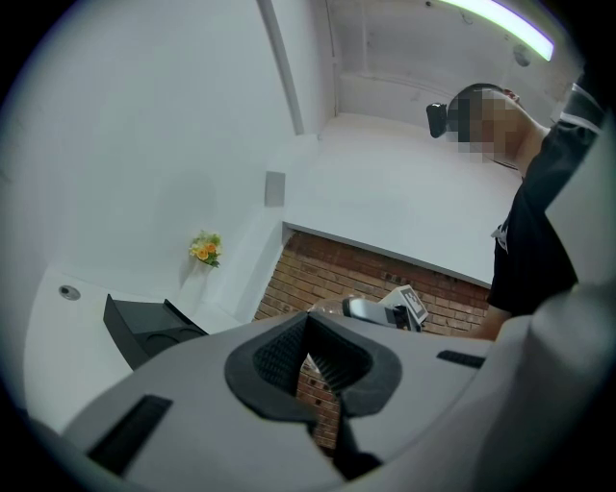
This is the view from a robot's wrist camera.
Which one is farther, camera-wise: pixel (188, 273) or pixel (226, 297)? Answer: pixel (226, 297)
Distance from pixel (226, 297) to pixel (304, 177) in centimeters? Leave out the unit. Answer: 94.8
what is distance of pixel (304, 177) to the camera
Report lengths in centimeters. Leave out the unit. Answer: 101.1
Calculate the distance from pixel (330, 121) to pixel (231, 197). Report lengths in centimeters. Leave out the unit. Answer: 148.8
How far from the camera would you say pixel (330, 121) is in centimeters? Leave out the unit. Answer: 134.1
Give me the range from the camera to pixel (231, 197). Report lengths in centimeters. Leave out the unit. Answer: 66.7
